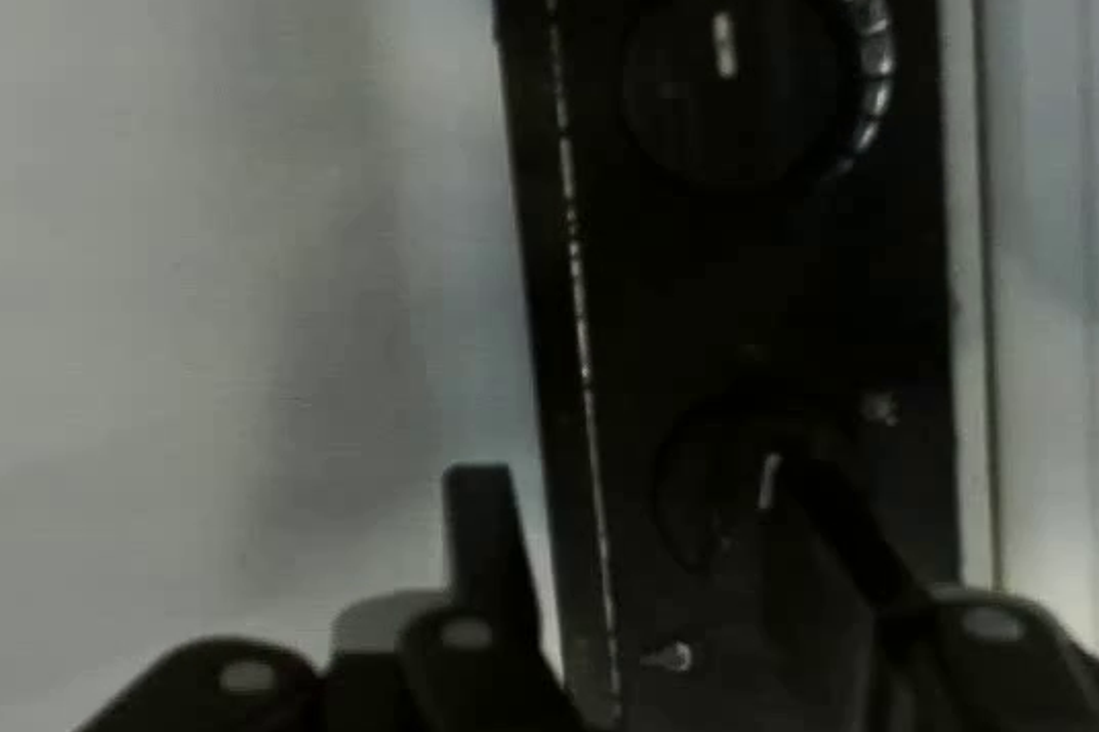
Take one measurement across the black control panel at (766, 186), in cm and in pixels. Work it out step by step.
True size ≈ 4.9 cm
Opposite edges: (517, 207), (944, 172)
Size in pixels = √((944 − 517)² + (207 − 172)²) = 428 px
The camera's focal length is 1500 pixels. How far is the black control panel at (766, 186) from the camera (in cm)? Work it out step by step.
Depth = focal length × true size / size in pixels = 1500 × 4.9 / 428 = 17.2 cm
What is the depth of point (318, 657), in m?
0.170
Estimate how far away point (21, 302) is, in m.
0.135
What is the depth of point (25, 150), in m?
0.135
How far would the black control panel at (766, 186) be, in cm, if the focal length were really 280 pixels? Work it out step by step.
Depth = focal length × true size / size in pixels = 280 × 4.9 / 428 = 3.2 cm
